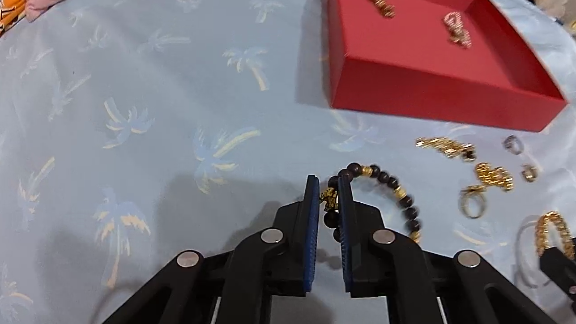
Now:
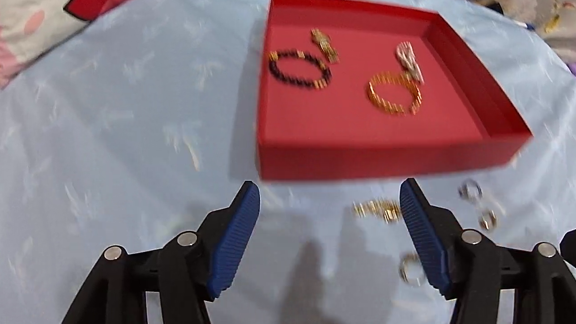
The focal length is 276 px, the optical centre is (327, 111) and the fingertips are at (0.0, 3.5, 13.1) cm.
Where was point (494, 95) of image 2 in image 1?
[532, 65]
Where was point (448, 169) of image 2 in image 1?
[494, 123]
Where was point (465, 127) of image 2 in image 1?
[510, 86]
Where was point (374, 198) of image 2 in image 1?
[435, 135]
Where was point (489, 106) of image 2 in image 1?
[527, 75]
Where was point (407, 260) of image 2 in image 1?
[468, 193]
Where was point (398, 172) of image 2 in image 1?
[453, 116]
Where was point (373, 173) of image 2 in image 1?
[432, 113]
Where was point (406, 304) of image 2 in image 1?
[468, 236]
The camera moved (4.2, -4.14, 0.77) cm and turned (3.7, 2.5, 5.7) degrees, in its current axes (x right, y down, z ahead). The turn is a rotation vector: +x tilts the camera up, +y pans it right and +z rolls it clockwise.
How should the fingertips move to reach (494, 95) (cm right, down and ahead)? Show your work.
Same point in image 1: (532, 65)
Lens distortion: too large to triangulate
Depth by eye ≈ 25.9 cm
Right of the camera ≈ 18.0 cm
Down from the camera ≈ -1.7 cm
From the fingertips = (right, down, depth) - fingertips = (18.0, -1.7, 25.9) - (0.0, 3.5, 13.1) = (18.0, -5.2, 12.8) cm
Between the fingers? no
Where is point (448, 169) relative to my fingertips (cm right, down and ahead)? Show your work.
Same point in image 1: (494, 123)
Lens distortion: too large to triangulate
Depth by eye ≈ 21.5 cm
Right of the camera ≈ 10.2 cm
Down from the camera ≈ 5.0 cm
From the fingertips = (right, down, depth) - fingertips = (10.2, 5.0, 21.5) - (0.0, 3.5, 13.1) = (10.2, 1.5, 8.4) cm
Between the fingers? no
